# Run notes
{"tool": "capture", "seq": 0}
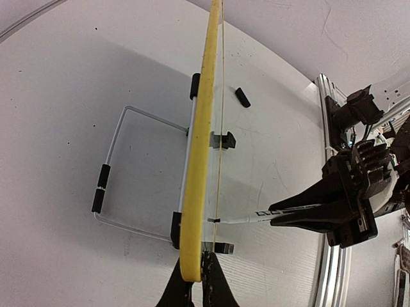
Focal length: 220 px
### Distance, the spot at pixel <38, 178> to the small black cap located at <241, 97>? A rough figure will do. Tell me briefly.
Straight line: 0.36 m.

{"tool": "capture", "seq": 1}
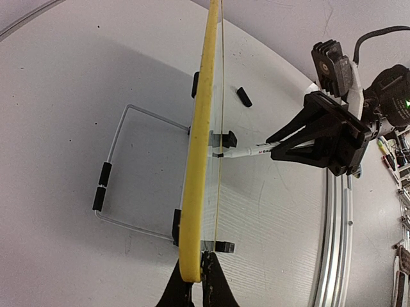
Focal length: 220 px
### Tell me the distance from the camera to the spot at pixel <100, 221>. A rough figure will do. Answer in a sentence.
That's 0.22 m.

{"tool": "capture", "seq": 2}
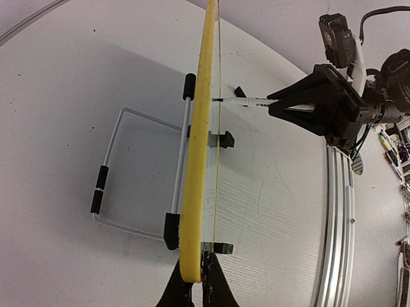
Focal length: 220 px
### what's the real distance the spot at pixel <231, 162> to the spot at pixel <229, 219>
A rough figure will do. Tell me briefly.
Estimated: 0.09 m.

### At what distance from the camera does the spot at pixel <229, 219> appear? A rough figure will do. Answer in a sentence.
I'd estimate 0.29 m.

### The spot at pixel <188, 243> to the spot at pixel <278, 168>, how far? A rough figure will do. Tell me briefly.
Estimated: 0.34 m.

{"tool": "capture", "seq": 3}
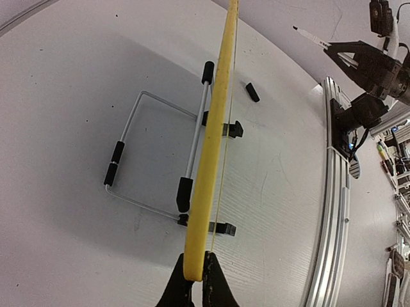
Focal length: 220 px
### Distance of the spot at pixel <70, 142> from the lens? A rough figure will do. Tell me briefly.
Around 0.24 m.

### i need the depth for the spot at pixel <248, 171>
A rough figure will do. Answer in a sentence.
It's about 0.34 m away.

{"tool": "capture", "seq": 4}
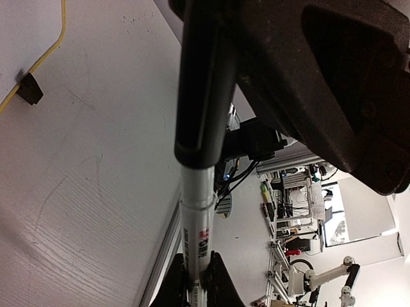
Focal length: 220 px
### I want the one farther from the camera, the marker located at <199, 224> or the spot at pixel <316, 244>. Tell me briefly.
Probably the spot at pixel <316, 244>.

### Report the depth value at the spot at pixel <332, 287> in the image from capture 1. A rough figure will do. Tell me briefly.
0.29 m or so.

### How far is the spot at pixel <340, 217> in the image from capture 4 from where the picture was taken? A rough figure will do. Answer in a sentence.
I'd estimate 4.04 m.

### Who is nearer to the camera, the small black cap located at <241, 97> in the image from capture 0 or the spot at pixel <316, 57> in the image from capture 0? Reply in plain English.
The small black cap located at <241, 97> in the image from capture 0, I think.

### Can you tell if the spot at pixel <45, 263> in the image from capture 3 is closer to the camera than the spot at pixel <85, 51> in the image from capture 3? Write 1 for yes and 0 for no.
1

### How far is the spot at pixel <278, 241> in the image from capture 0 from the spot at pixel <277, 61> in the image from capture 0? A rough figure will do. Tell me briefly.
Around 0.48 m.

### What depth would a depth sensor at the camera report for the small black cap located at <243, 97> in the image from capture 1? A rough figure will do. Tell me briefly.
Close to 0.40 m.

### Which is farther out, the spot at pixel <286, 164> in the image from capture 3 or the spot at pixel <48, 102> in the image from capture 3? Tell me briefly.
the spot at pixel <286, 164> in the image from capture 3

